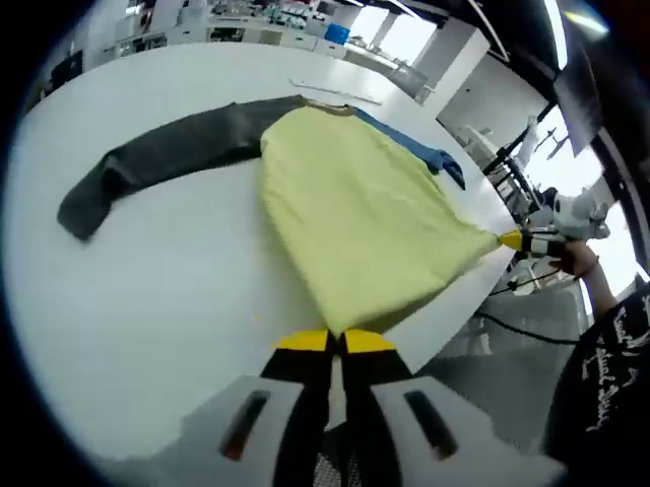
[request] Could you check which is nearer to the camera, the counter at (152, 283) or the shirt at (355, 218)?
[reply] counter
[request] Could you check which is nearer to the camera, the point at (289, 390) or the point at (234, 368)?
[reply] point at (289, 390)
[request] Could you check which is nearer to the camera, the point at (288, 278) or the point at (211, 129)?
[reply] point at (288, 278)
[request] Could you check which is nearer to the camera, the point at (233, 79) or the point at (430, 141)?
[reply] point at (233, 79)
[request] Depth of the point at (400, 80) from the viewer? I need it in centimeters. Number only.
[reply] 220.5
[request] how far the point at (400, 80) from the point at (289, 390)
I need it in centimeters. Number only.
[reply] 319.4
